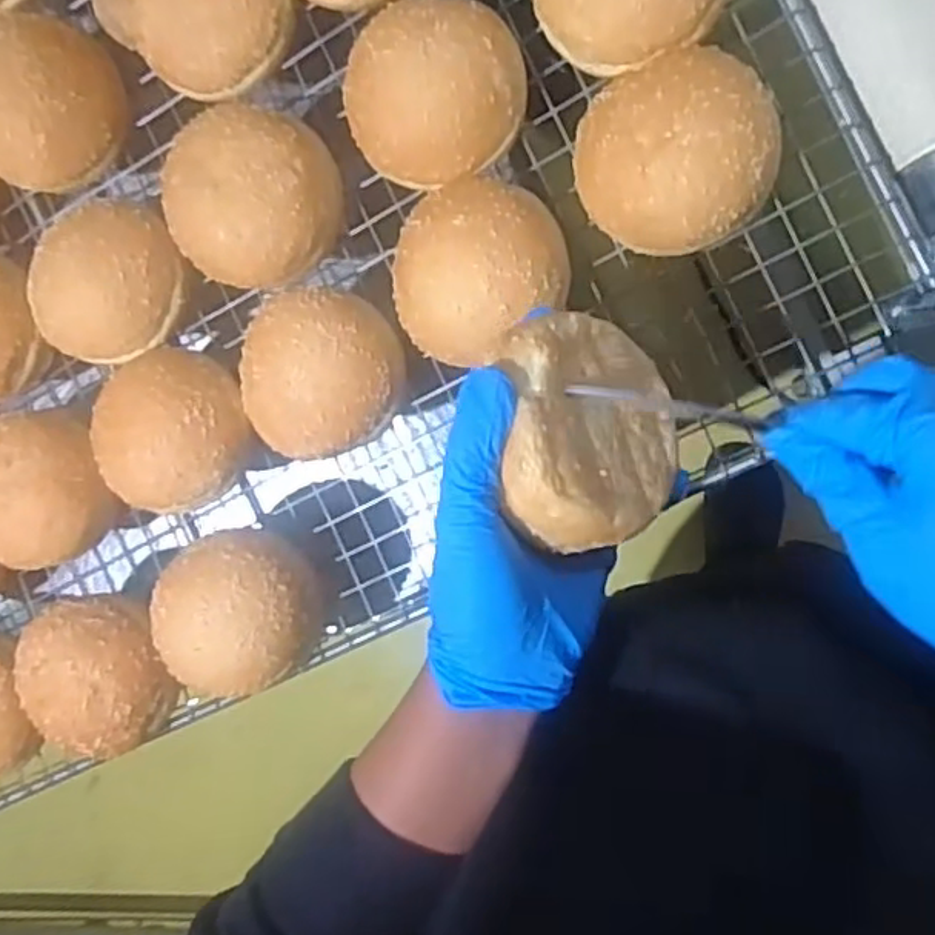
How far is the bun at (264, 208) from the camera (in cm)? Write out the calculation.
Opposite edges: (253, 103), (253, 290)
Real span ≈ 10.2 cm
Span in pixels = 290 − 103 = 187 px
Focal length ≈ 890 px
Depth = focal length × real span / span in pixels = 890 × 10.2 / 187 = 48.5 cm
